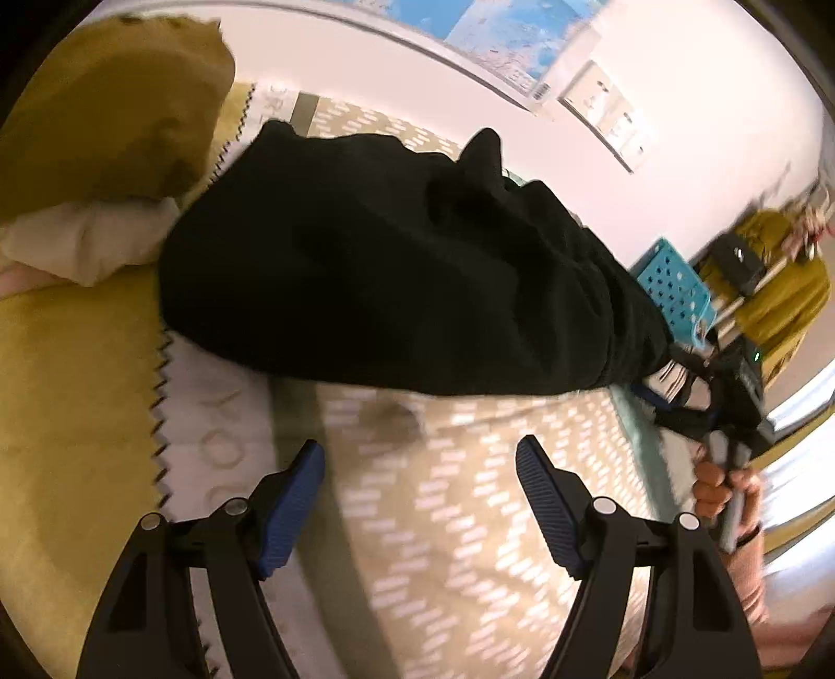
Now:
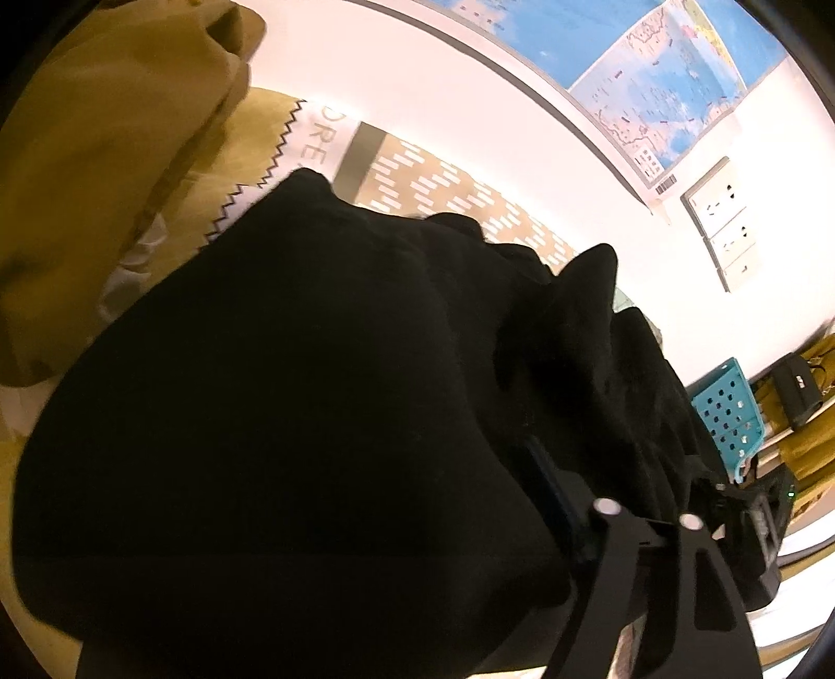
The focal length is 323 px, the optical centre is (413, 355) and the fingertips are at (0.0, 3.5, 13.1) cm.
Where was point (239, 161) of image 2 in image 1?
[217, 131]
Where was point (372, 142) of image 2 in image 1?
[310, 104]
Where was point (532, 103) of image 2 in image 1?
[419, 55]
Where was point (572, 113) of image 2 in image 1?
[451, 55]
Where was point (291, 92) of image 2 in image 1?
[245, 80]
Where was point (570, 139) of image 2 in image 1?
[452, 73]
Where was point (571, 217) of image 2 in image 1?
[468, 130]
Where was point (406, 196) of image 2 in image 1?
[341, 134]
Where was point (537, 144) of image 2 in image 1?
[429, 82]
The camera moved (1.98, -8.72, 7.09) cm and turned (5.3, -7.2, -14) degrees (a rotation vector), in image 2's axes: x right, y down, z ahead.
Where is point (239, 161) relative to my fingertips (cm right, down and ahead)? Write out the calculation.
Same point in image 1: (217, 131)
Lens distortion: too large to triangulate
Depth by eye ≈ 18.1 cm
Right of the camera ≈ -12.9 cm
Down from the camera ≈ -14.4 cm
Offset = (right, down, depth) - fingertips = (-12.9, -14.4, 18.1) - (0.0, 3.5, 13.1) = (-12.9, -17.9, 5.0) cm
Between the fingers? no
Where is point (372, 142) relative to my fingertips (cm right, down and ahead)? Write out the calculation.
Same point in image 1: (310, 104)
Lens distortion: too large to triangulate
Depth by eye ≈ 20.5 cm
Right of the camera ≈ -3.1 cm
Down from the camera ≈ -16.1 cm
Offset = (right, down, depth) - fingertips = (-3.1, -16.1, 20.5) - (0.0, 3.5, 13.1) = (-3.1, -19.6, 7.4) cm
Between the fingers? no
